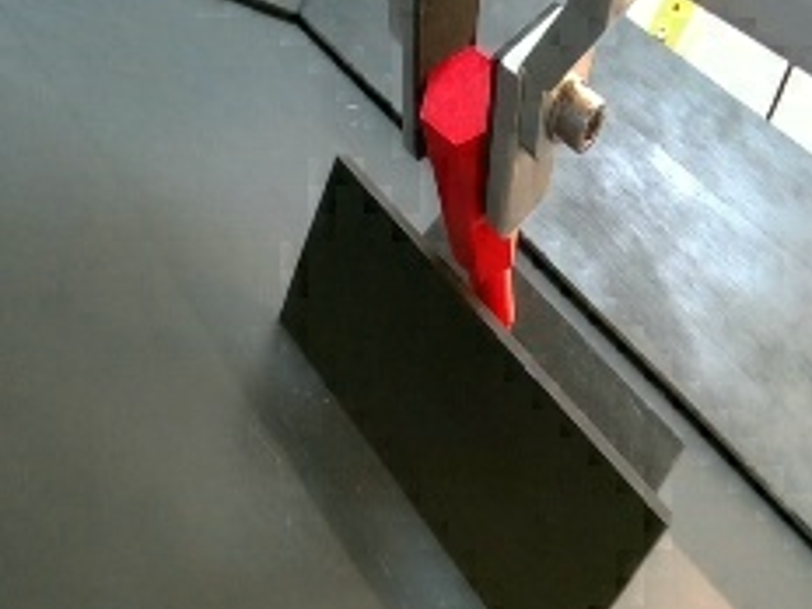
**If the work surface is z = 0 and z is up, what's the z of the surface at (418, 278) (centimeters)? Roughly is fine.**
4 cm

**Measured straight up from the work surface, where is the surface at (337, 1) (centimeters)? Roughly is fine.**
3 cm

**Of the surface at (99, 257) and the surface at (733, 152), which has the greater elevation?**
The surface at (733, 152)

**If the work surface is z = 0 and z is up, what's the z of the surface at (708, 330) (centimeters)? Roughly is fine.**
4 cm

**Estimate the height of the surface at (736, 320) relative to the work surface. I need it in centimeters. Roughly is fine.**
5 cm

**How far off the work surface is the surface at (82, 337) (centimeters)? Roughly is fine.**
0 cm

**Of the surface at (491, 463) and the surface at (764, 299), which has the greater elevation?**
The surface at (764, 299)

